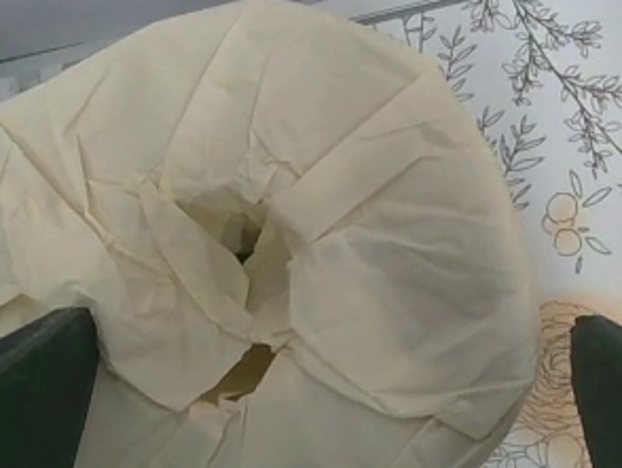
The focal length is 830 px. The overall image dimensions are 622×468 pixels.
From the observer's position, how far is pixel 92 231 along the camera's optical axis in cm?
14.9

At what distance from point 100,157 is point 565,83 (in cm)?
16.0

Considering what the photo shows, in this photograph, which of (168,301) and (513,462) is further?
(513,462)

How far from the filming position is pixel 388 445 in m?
0.140

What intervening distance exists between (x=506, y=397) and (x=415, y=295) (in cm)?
2.3

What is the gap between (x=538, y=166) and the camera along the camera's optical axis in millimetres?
253

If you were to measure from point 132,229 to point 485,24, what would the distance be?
15.8 cm

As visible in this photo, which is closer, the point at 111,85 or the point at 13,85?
the point at 111,85

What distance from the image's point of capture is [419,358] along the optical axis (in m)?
0.140

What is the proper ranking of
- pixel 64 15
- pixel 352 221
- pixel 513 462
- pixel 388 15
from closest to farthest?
1. pixel 352 221
2. pixel 513 462
3. pixel 388 15
4. pixel 64 15

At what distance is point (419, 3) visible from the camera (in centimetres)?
27.0

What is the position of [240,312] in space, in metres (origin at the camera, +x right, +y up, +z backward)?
(-0.013, -0.014, -0.151)

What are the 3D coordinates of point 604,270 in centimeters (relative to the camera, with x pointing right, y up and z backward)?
(8.8, -1.1, -24.5)

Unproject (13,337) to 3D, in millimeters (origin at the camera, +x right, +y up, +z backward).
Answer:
(-46, -16, -129)

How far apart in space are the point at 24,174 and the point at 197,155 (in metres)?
0.033

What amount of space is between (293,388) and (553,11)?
0.559ft

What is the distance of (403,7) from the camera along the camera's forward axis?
272 mm

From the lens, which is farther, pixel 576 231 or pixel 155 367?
pixel 576 231

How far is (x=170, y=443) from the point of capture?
14.8 centimetres

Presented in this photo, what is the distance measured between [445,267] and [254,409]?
0.135 ft

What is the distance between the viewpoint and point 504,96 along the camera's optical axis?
0.847ft

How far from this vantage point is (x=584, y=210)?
0.249 m

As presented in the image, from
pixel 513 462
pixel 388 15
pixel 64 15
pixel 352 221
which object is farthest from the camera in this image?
pixel 64 15
